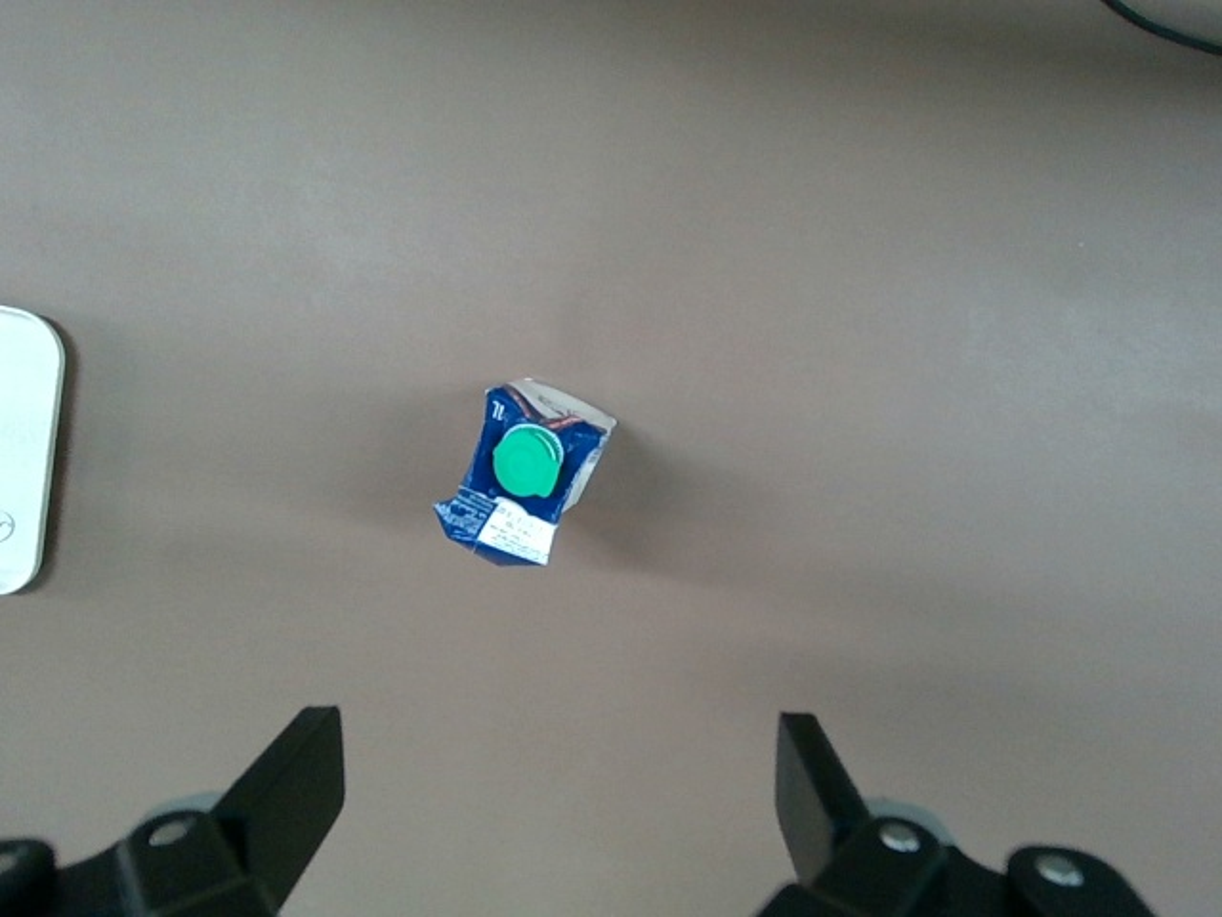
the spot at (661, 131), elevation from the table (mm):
0
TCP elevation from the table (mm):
389
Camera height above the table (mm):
544
